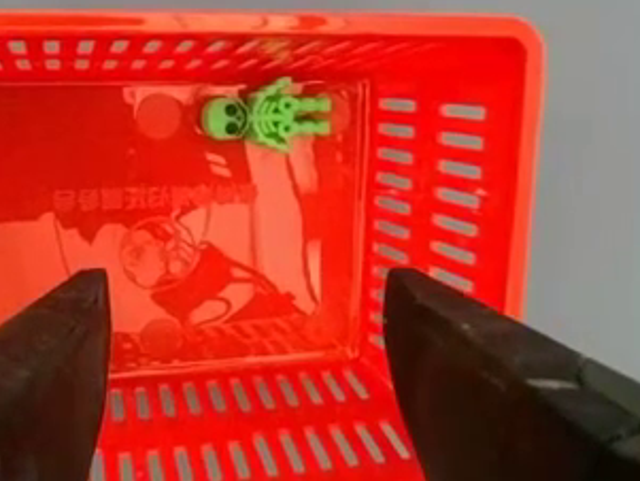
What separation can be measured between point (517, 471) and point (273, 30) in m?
0.089

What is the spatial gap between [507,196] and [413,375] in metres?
0.077

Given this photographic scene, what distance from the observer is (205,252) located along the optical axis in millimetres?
197

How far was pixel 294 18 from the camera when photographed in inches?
5.26

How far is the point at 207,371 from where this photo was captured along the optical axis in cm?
20.5

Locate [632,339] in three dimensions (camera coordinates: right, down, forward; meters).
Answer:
(0.106, 0.033, 0.266)

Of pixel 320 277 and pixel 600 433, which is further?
pixel 320 277

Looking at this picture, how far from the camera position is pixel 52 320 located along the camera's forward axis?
0.257 feet

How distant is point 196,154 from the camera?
0.189 metres

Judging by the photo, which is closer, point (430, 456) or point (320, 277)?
point (430, 456)

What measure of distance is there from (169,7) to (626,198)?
16.5 centimetres

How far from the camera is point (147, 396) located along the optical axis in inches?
7.54

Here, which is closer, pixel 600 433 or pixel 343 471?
pixel 600 433

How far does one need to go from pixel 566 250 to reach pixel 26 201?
0.175 m

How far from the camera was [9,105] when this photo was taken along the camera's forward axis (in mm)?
167

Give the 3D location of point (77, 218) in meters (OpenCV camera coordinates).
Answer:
(-0.067, -0.006, 0.182)

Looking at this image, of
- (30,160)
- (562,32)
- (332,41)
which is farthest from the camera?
(562,32)

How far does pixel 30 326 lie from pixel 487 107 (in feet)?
0.405

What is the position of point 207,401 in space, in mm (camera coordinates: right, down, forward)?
(-32, 45, 194)

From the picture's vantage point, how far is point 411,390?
103 mm

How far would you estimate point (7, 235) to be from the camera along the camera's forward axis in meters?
0.176

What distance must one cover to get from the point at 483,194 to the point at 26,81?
4.61 inches

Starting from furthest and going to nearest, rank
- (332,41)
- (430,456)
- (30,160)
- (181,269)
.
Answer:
(181,269) > (30,160) > (332,41) > (430,456)
